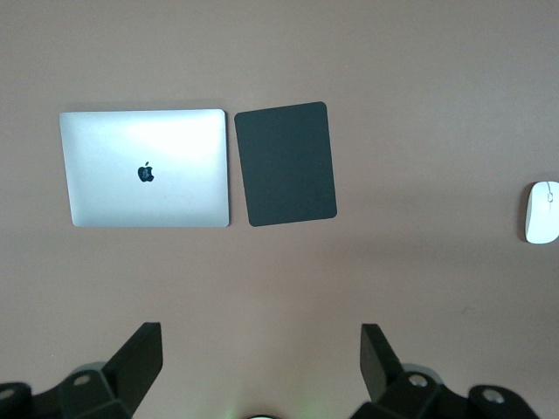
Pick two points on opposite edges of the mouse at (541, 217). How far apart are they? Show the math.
Physical size ≈ 11.3 cm
Endpoints: (541, 182), (541, 243)
Apparent size = 243 - 182 = 61 px
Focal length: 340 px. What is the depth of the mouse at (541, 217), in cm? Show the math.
Distance = focal length × physical size / apparent size = 340 × 11.3 / 61 = 63.0 cm
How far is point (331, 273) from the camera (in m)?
0.646
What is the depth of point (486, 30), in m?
0.559
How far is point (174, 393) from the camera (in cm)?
70.8
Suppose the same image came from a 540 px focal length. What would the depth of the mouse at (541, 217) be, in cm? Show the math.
Distance = focal length × physical size / apparent size = 540 × 11.3 / 61 = 100.0 cm
